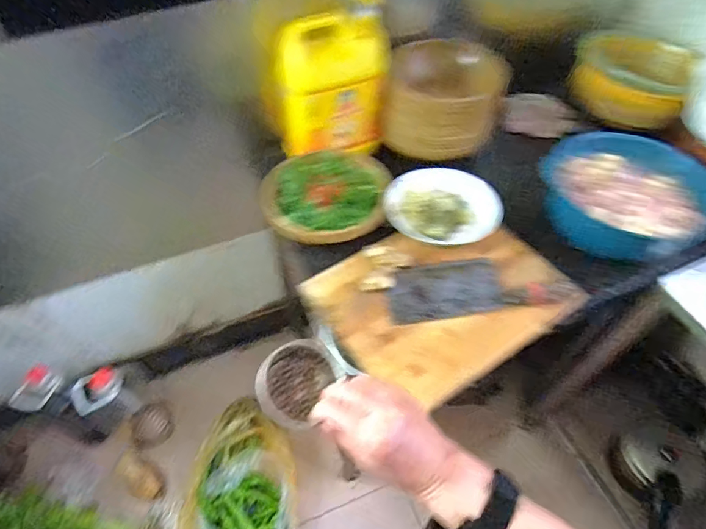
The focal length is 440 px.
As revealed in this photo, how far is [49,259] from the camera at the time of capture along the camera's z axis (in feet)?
3.29

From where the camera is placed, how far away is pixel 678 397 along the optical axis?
113.7 centimetres

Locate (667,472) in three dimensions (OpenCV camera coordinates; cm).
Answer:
(79.4, 52.7, 114.7)

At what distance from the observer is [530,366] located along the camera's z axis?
1.32 m

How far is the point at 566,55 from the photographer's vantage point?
3.477ft

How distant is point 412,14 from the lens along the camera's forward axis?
3.487 feet

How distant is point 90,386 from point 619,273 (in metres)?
1.16

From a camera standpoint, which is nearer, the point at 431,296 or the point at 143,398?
the point at 431,296

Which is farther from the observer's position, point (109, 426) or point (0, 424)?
point (109, 426)

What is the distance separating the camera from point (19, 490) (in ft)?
3.35

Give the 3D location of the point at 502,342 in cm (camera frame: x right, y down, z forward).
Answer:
(22.0, 11.6, 66.0)

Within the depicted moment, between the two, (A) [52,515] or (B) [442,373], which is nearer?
(B) [442,373]

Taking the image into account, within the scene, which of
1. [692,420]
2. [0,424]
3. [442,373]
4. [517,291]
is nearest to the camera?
[442,373]

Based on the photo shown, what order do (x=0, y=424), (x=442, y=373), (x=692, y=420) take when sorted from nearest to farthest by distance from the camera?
(x=442, y=373) < (x=0, y=424) < (x=692, y=420)

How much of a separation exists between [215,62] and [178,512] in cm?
111.7

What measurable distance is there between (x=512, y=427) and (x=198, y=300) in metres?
1.00

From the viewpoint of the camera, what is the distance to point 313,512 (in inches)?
46.15

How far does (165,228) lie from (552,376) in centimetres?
115.5

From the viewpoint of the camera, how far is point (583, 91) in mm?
1068

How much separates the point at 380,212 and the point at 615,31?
71.7 centimetres

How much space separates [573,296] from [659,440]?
0.76 m

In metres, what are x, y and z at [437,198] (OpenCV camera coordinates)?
(0.150, -0.118, 0.796)

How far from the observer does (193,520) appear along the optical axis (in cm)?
106.6
